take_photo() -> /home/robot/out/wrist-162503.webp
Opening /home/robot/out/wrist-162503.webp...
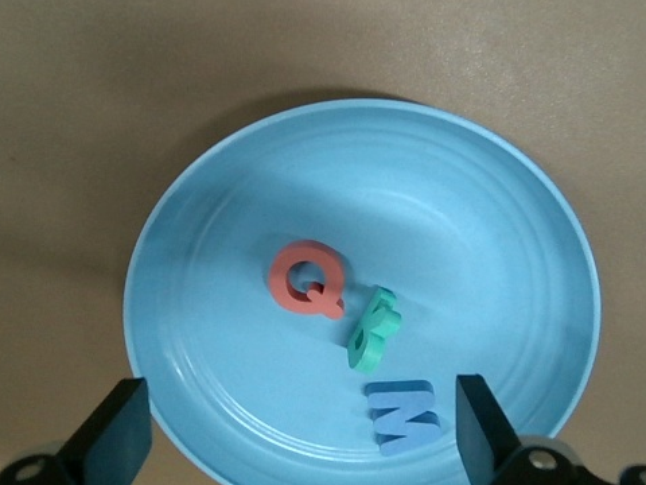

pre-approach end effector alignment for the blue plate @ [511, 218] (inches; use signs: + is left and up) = -3.3, +1.7
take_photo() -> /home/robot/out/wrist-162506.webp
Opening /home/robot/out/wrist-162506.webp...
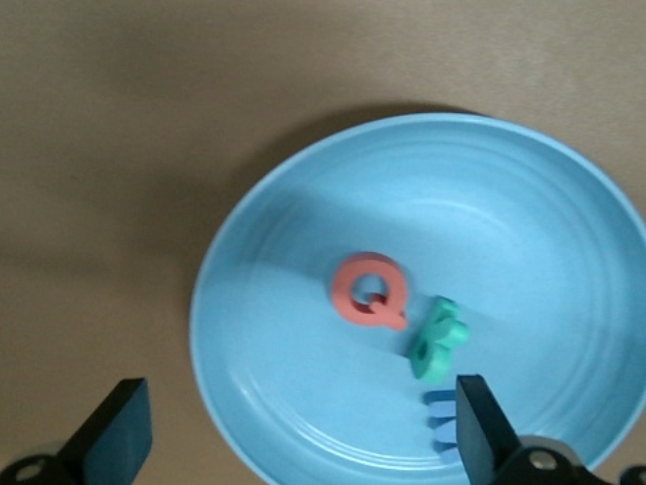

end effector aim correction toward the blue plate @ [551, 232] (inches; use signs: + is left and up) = -4.0, +1.4
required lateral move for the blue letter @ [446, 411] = right
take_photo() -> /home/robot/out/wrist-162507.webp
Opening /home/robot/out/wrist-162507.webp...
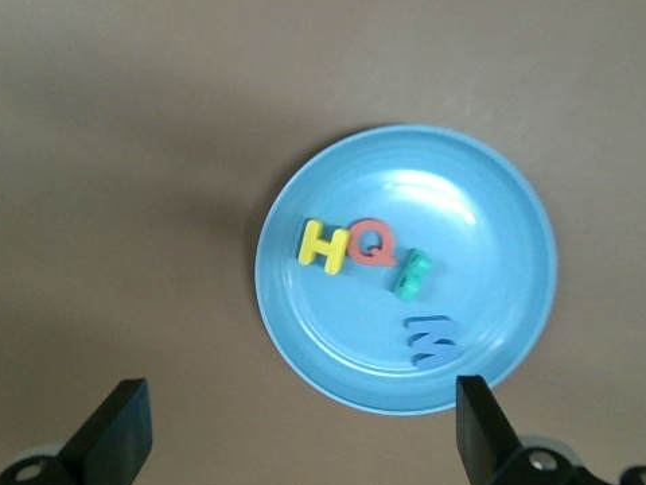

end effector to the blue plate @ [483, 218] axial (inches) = 7.7
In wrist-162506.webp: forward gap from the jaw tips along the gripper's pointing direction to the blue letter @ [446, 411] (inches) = 2.9
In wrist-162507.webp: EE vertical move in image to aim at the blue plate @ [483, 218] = up
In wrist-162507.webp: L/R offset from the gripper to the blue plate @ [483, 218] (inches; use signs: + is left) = -4.4
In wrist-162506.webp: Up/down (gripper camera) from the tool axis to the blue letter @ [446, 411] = down
